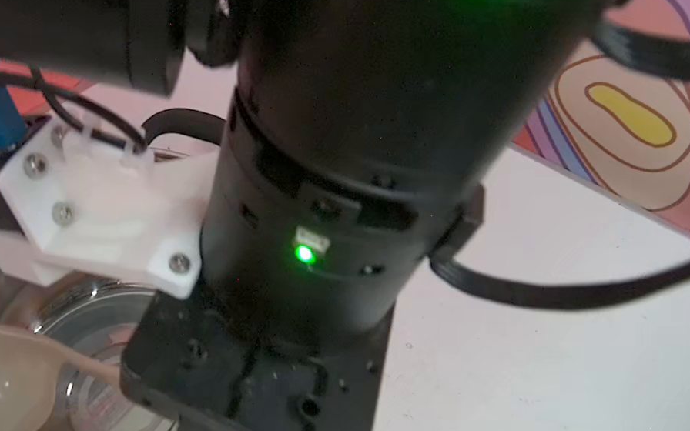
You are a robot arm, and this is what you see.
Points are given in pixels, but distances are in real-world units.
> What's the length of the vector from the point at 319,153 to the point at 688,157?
64.6 cm.
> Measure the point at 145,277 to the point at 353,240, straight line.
6.3 cm.
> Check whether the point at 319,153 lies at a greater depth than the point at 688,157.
No.
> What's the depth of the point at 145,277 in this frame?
13.4 cm.
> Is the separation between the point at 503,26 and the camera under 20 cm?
Yes.
